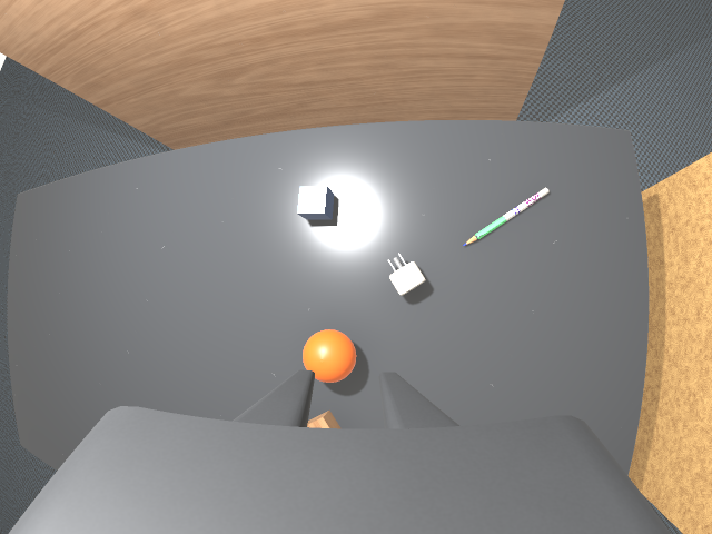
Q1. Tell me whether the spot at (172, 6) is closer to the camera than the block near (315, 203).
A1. No

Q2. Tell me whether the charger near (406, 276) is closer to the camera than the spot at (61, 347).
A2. Yes

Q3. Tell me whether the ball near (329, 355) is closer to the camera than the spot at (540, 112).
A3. Yes

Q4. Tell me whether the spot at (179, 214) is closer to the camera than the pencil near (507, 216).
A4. No

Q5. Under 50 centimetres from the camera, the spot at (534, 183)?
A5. Yes

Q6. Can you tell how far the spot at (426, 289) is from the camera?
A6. 38.7 centimetres

